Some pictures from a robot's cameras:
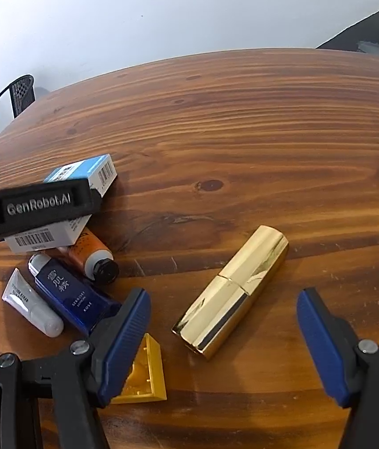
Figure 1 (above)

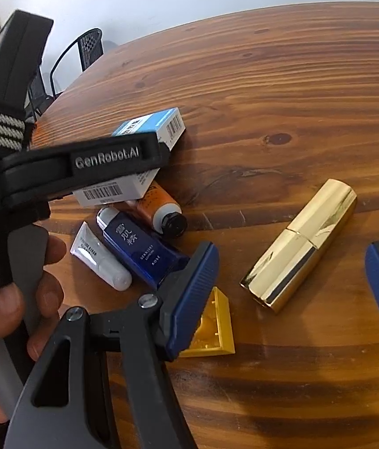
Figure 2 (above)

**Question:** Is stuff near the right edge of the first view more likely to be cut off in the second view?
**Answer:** Yes

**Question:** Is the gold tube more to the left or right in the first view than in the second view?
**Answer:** Left

